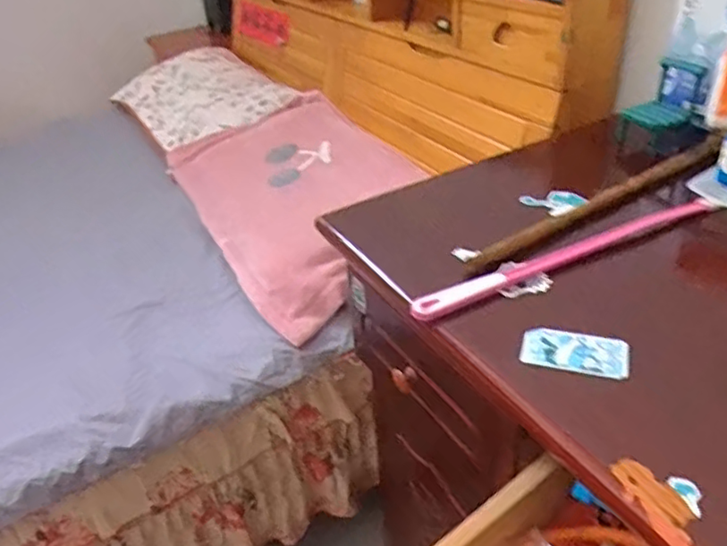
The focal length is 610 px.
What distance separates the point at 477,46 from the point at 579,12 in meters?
0.264

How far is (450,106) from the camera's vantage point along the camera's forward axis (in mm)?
1368

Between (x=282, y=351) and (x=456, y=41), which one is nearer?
(x=282, y=351)

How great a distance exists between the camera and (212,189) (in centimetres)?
141.2

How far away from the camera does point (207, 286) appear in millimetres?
1148

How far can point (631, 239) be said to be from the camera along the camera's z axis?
0.653 m

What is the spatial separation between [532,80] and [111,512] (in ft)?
3.179

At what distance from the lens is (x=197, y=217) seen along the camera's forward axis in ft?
4.347

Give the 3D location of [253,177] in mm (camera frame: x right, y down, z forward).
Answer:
(-249, -214, 1370)

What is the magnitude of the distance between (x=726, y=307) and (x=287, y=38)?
1.500 meters

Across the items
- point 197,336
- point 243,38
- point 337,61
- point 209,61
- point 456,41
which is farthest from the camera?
point 243,38

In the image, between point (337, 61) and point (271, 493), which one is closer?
point (271, 493)

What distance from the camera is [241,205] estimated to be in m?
1.316

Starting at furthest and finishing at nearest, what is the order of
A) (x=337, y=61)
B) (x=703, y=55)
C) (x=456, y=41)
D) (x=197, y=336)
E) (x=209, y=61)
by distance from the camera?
1. (x=209, y=61)
2. (x=337, y=61)
3. (x=456, y=41)
4. (x=197, y=336)
5. (x=703, y=55)

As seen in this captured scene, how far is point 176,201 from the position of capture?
137.2cm

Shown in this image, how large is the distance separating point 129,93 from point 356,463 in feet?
5.156

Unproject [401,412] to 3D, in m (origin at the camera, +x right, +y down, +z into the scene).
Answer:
(0.069, 0.252, 1.118)

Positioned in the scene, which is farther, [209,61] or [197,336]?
[209,61]

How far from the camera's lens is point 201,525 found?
1016 millimetres

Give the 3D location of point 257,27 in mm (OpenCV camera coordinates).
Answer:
(-366, -840, 2085)

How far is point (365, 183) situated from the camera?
3.903 feet

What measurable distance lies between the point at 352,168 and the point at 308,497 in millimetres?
645

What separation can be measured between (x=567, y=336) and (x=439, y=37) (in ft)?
3.079
